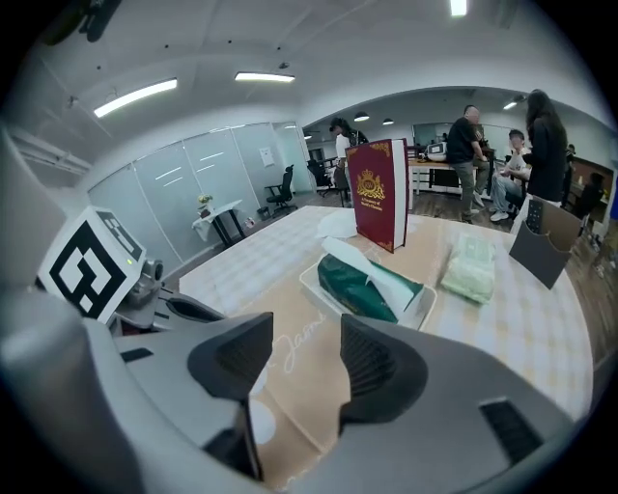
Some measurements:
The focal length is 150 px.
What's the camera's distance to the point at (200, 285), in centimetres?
Roughly 44.3 centimetres.
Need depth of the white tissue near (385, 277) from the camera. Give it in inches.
Looks like 6.6 inches.
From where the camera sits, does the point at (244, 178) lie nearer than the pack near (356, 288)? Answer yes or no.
no
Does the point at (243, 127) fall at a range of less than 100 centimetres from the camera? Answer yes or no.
no
